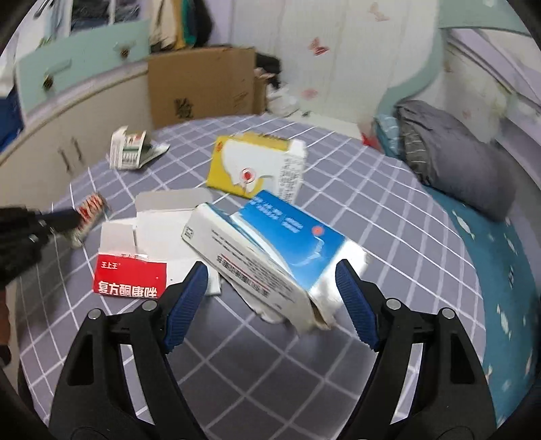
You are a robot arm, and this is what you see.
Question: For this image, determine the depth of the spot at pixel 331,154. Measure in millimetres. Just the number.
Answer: 292

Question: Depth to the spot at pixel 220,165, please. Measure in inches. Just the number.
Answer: 8.0

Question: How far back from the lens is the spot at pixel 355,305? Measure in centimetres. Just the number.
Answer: 8.2

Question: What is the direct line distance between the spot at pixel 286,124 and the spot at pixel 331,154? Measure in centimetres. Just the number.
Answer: 11.3

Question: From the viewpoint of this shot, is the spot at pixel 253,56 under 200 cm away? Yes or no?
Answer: yes

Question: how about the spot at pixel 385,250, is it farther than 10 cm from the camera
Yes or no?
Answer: yes

